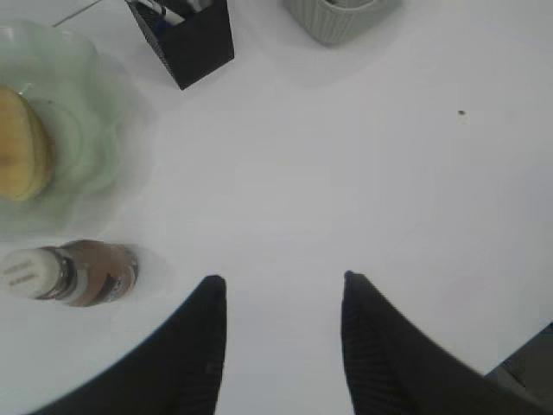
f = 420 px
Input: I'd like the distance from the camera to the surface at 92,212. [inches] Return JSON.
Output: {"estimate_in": 17.4}
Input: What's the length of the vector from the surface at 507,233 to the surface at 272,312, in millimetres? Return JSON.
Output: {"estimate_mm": 265}
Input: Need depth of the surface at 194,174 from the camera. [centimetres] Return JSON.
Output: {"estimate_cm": 45.5}
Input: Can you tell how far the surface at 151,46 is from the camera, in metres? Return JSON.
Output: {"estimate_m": 0.466}
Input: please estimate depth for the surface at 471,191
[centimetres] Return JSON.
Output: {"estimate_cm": 46.4}
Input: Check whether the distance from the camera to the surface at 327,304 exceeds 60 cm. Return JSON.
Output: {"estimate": false}
